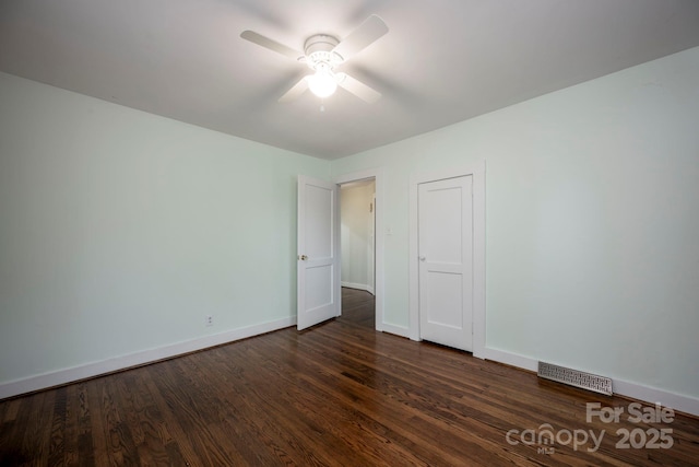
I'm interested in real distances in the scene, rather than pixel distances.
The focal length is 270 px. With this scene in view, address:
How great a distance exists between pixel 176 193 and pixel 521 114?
3.64m

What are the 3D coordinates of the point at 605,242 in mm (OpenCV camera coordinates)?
(2082, 71, 2197)

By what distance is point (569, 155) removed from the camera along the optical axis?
237 centimetres

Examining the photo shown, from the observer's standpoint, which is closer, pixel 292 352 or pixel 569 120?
pixel 569 120

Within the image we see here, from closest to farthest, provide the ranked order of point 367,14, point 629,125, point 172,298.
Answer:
1. point 367,14
2. point 629,125
3. point 172,298

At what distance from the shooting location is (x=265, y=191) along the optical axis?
3732 millimetres

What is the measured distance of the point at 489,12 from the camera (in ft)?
5.09

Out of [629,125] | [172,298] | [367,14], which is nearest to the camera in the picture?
[367,14]

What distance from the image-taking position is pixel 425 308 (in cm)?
330

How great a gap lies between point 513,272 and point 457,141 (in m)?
1.53

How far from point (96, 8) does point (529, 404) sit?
3784 millimetres

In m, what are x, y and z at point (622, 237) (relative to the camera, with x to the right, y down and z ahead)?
(2.15, 0.03, 2.13)

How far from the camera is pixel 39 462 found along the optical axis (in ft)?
4.96

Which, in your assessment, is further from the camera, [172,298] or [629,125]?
[172,298]

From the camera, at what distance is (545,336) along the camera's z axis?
2.47 m

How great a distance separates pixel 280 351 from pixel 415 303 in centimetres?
170

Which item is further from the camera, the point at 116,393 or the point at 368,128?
the point at 368,128

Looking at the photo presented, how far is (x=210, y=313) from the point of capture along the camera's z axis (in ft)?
10.4

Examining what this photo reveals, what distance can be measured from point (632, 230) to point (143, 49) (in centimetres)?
381

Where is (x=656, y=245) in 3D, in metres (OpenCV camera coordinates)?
(2.29, 0.09, 2.01)

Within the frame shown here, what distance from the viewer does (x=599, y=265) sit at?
222 cm

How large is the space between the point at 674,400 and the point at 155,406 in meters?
3.77

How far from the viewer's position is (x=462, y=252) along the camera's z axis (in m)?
3.01
